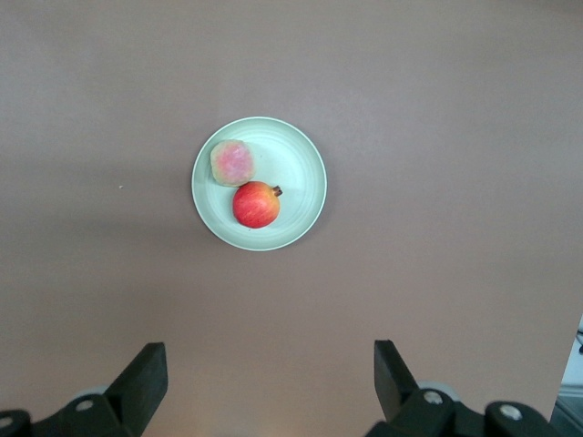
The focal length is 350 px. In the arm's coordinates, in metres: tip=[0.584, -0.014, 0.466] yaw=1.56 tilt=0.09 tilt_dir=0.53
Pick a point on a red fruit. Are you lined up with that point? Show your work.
Red fruit: pixel (256, 202)
Spot straight below the gripper: (273, 208)
Error right in the image ≈ -0.026 m
Error up in the image ≈ 0.012 m
Image right, in the arm's axes = (cos(yaw), sin(yaw)) = (cos(1.56), sin(1.56)) = (0.011, 1.000)
Image up, in the arm's axes = (-sin(yaw), cos(yaw)) = (-1.000, 0.011)
Move = error right × image right + error up × image up = -0.026 × (0.011, 1.000) + 0.012 × (-1.000, 0.011) = (-0.012, -0.026) m
New position = tip + move = (0.584, -0.014) + (-0.012, -0.026) = (0.572, -0.040) m
Length of the move = √((-0.012)² + (-0.026)²) = 0.029 m
Lined up (within 0.02 m)? 0.029 ≥ 0.02, so no
